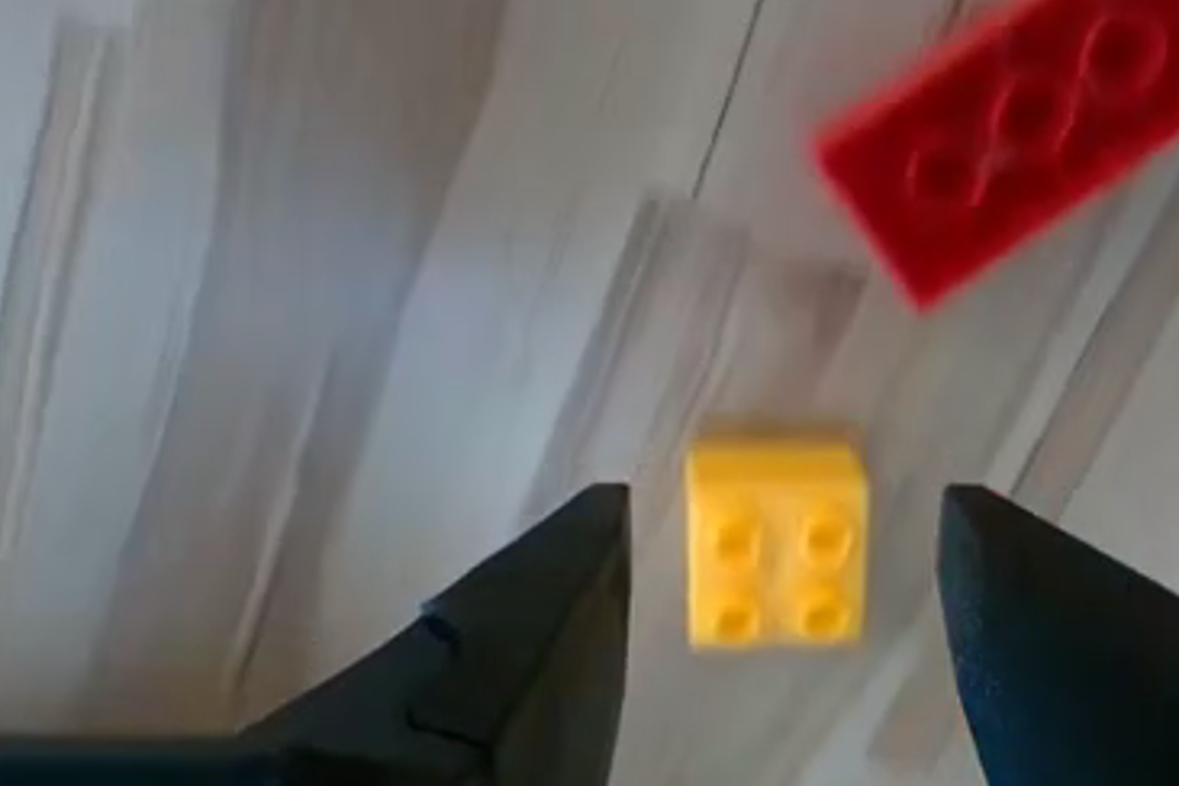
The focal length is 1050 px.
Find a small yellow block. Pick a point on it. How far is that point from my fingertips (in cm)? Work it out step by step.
Where the fingertips would meet: at (803, 540), depth: about 11.0 cm
Small yellow block: at (777, 542), depth: about 18.7 cm
Ahead = object depth - fingertip depth = 18.7 - 11.0 = 7.7 cm
Right of the fingertips: about 0.3 cm
Down from the fingertips: about 1.4 cm
Straight-line distance = sqrt(ahead^2 + right^2 + down^2) = sqrt(7.7^2 + 0.3^2 + 1.4^2) = 7.8 cm
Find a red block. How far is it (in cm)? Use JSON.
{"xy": [1038, 101], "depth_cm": 16.4}
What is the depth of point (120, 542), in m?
0.21
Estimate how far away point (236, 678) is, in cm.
21.6
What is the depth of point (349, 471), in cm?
20.0
